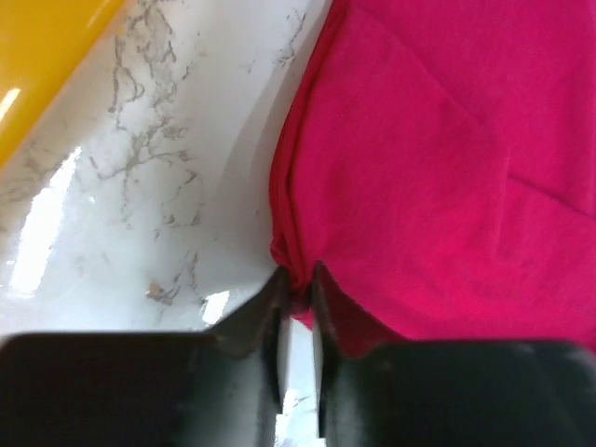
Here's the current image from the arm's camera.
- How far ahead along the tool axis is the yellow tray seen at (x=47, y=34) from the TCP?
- 1.9 cm
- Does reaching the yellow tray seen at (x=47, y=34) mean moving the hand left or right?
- left
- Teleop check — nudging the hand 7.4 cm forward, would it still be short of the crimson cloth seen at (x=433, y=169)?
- no
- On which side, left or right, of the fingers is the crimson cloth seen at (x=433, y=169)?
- right
